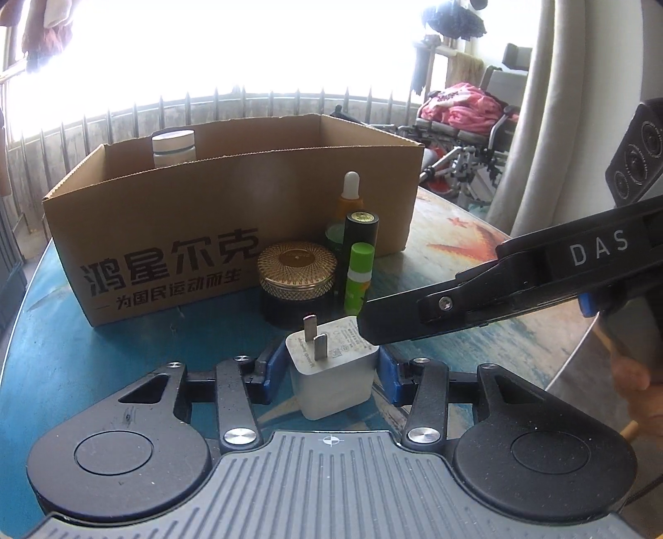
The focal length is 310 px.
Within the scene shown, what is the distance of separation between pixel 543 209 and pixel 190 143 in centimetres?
111.5

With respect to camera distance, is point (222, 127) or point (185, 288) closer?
point (185, 288)

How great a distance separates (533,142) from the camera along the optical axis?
0.884 metres

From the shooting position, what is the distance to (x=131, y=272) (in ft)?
0.599

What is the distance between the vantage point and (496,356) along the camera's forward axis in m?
0.202

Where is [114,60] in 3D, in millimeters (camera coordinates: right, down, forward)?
(-1094, -1062, 964)

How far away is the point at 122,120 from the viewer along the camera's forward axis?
117.5 centimetres

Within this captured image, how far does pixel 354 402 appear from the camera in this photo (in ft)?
0.499

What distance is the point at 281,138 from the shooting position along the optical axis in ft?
1.275

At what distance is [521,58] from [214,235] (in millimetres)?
1913

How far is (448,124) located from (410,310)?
1321mm

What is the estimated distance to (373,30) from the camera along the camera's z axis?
4.543 ft

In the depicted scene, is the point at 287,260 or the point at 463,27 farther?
the point at 463,27

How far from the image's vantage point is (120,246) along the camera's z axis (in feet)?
0.554

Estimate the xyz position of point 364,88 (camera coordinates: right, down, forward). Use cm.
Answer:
(17.3, -108.2, 158.6)

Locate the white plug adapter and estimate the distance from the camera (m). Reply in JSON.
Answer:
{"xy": [332, 377], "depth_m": 0.130}

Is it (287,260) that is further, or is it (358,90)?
(358,90)

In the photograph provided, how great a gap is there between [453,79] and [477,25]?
1.993 ft
